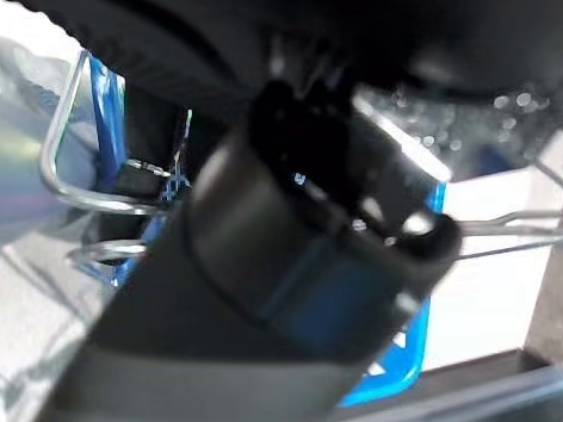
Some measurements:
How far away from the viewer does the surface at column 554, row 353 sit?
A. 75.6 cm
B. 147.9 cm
A
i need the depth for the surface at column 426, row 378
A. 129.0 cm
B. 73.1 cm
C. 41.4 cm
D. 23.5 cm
B
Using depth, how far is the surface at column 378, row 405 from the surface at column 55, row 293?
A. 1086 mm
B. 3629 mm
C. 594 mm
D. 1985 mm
C
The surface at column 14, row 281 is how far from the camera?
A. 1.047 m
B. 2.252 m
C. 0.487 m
C
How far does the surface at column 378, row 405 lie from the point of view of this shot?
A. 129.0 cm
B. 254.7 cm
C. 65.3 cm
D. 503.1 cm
C
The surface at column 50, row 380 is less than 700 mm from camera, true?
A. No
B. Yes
B
